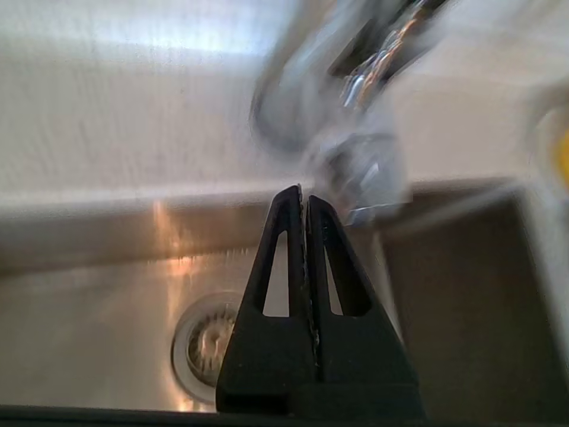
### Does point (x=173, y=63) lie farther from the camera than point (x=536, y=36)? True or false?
false

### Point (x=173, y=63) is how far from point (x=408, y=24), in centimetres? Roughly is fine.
I'd say 14 centimeters.

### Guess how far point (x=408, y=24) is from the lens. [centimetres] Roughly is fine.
Roughly 16 centimeters.

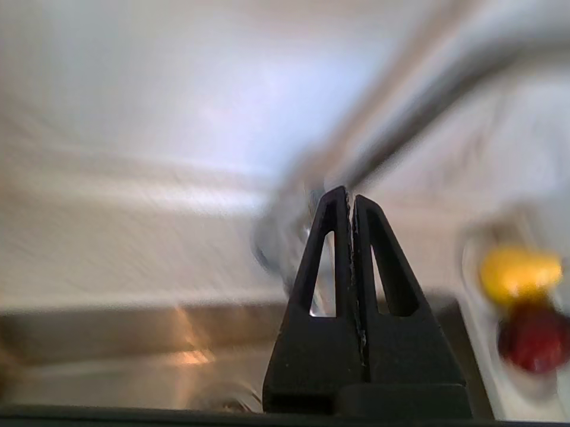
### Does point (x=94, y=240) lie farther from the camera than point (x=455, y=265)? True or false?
false

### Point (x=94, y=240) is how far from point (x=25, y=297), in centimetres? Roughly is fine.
I'd say 6 centimeters.

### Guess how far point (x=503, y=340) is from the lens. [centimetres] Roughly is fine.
Roughly 42 centimeters.

